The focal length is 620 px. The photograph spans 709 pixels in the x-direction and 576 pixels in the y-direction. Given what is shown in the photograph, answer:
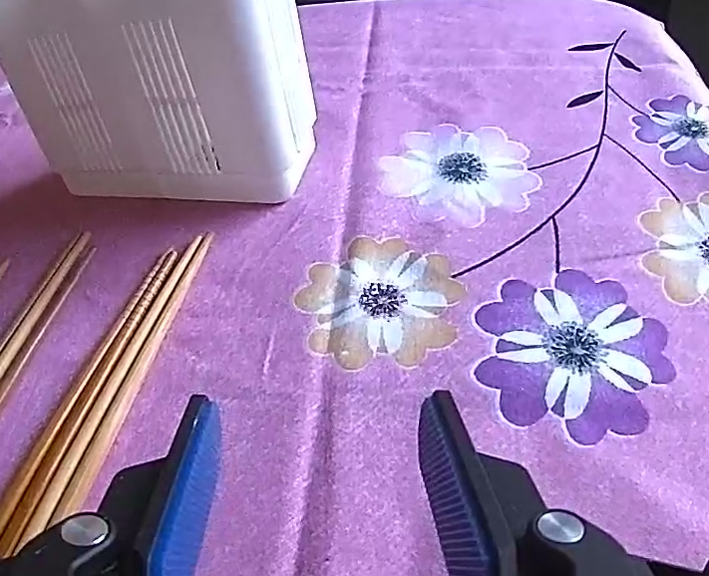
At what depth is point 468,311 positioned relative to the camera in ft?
0.729

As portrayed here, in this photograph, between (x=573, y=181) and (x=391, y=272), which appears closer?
(x=391, y=272)

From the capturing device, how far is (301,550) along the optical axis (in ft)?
0.554

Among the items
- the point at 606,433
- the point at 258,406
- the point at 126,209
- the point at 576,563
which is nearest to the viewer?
the point at 576,563

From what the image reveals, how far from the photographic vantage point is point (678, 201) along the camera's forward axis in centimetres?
24.7

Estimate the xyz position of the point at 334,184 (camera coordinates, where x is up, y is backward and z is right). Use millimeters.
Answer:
(48, -281, -9)

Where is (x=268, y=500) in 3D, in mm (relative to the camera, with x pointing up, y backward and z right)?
(-66, -181, -26)

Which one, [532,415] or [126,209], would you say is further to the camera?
[126,209]

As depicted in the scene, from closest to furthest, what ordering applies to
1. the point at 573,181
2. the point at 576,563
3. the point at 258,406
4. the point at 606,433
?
1. the point at 576,563
2. the point at 606,433
3. the point at 258,406
4. the point at 573,181

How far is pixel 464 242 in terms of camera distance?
0.246 m

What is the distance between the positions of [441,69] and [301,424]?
9.35 inches

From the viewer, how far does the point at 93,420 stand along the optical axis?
203 millimetres

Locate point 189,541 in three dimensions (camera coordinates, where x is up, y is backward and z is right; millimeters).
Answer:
(-40, -88, -25)

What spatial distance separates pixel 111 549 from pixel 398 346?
0.151m

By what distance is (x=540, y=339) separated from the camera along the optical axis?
0.209 meters

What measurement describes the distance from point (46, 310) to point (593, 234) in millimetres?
236

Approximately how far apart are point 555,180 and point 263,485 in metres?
0.181

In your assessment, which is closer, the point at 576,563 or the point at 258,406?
the point at 576,563

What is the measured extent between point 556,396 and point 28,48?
0.256 m

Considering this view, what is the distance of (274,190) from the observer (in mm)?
270

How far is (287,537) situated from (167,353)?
0.089 metres

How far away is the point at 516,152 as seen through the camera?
0.282 meters

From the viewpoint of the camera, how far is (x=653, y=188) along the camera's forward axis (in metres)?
0.254
